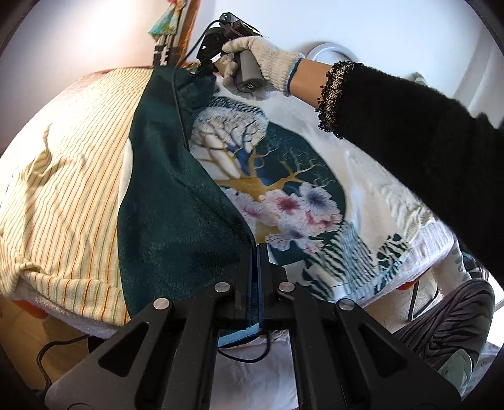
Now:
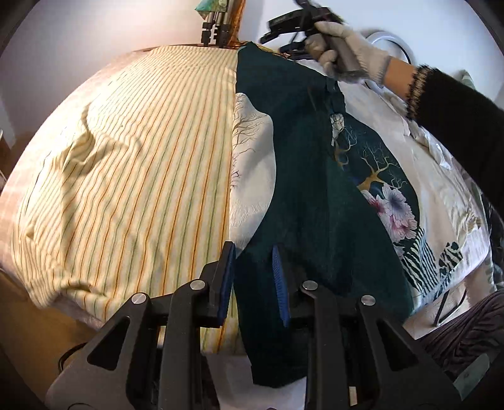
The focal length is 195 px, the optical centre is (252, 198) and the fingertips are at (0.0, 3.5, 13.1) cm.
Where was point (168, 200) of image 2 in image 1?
[98, 203]
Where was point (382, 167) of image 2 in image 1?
[304, 168]
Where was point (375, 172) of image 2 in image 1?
[293, 173]
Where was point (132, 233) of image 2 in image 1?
[72, 229]
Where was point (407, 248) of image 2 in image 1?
[326, 241]
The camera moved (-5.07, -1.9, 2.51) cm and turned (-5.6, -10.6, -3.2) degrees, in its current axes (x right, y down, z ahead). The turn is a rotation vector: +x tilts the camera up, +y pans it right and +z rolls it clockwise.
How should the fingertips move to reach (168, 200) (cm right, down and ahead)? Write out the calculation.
Same point in image 1: (98, 203)
Lens distortion: significant, but it mostly cancels in the depth
Without the rotation = (98, 203) rotated by (5.6, 10.6, 3.2) degrees = (150, 178)
Disparity in y = 178 - 200 = -22 px
Pixels from centre = 178 - 198 = -20 px
Depth = (focal length * move down - pixels from centre * move ahead) / disparity = (195 * (-1.9) - (-20) * 2.51) / (-22) = (-370.5 - (-50.2)) / (-22) = -320.3 / (-22) = 14.6 cm
Right of the camera ≈ -6.7 cm
Down from the camera ≈ 0.1 cm
From the fingertips = (right, down, depth) - fingertips = (-6.7, 0.1, 14.6) - (0.0, 3.5, 13.1) = (-6.7, -3.4, 1.5) cm
Between the fingers? no
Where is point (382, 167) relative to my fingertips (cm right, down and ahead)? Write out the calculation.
Same point in image 1: (304, 168)
Lens distortion: too large to triangulate
Depth by eye ≈ 21.5 cm
Right of the camera ≈ 17.4 cm
Down from the camera ≈ -4.2 cm
From the fingertips = (right, down, depth) - fingertips = (17.4, -4.2, 21.5) - (0.0, 3.5, 13.1) = (17.4, -7.7, 8.4) cm
Between the fingers? no
